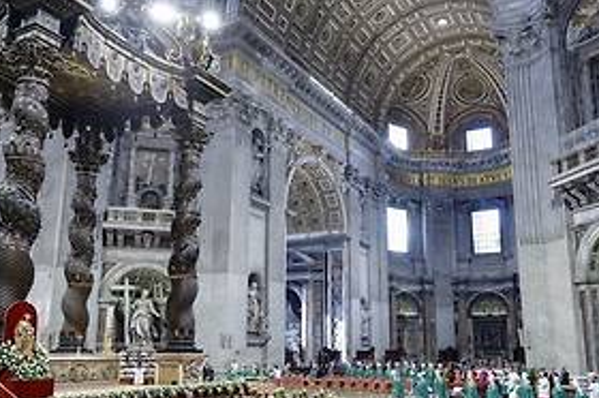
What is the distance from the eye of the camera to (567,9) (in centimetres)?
1578

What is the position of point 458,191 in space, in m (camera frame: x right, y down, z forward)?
(8.93, -0.36, 32.51)

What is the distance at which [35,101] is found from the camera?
29.9 ft

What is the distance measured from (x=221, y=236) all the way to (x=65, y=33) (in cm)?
1055

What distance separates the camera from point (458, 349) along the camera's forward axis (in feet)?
98.7

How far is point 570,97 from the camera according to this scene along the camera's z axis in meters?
15.5

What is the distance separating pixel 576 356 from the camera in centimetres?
1373

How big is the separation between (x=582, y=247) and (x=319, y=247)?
14.2 meters

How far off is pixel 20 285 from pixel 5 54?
3.58 meters

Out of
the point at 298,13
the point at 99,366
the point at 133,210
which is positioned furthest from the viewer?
the point at 298,13

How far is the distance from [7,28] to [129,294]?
11.0 meters

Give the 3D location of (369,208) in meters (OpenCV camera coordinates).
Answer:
(3.42, 0.52, 28.31)

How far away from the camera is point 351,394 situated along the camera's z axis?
19259 mm

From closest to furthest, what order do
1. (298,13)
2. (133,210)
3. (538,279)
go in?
(538,279)
(133,210)
(298,13)

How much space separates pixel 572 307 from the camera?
14130 millimetres

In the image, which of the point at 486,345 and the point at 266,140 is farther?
the point at 486,345

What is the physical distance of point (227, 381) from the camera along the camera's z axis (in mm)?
12430

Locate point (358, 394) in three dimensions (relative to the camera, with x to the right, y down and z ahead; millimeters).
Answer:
(2006, 6544, 19372)

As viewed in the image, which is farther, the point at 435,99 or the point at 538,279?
the point at 435,99

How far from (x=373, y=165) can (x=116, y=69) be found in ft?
67.1

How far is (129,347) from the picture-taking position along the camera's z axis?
18.1 meters

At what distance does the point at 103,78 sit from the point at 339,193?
1635 centimetres

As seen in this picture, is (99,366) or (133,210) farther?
(133,210)
